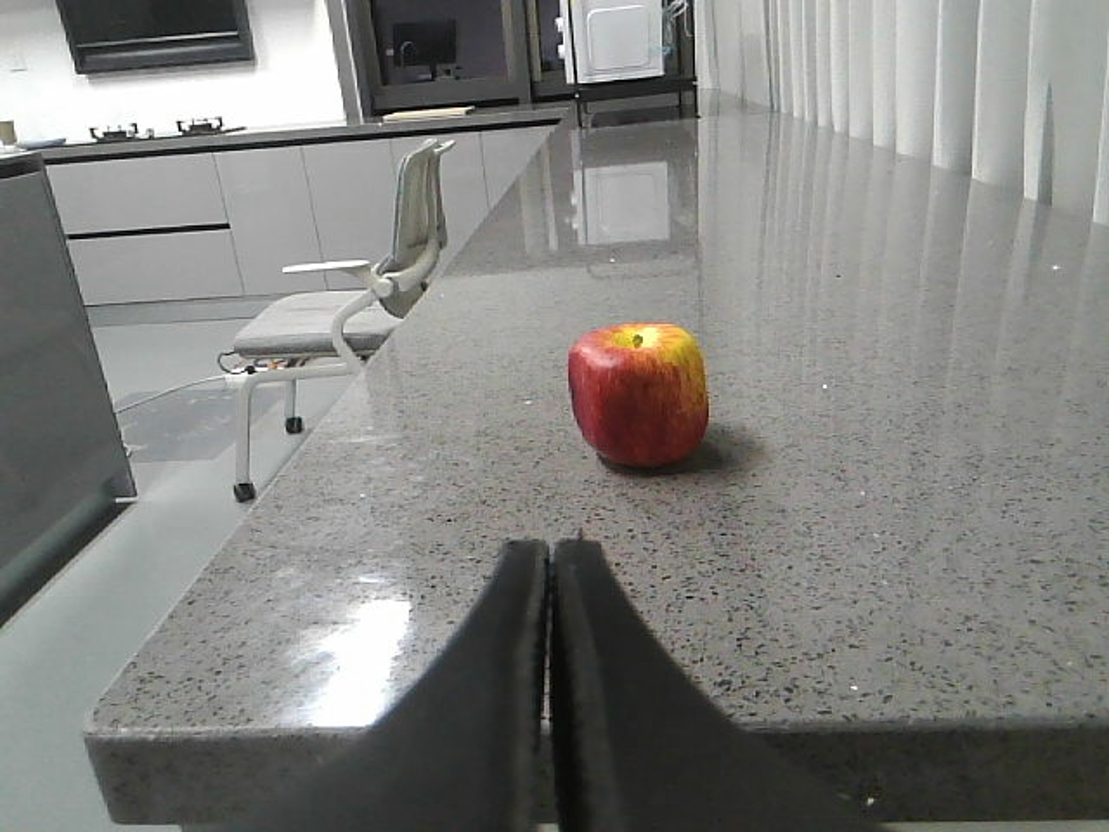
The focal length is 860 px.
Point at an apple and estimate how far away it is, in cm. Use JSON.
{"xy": [640, 394], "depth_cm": 41.0}
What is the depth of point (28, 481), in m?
2.00
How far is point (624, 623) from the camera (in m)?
0.10
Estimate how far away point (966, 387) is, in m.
0.50
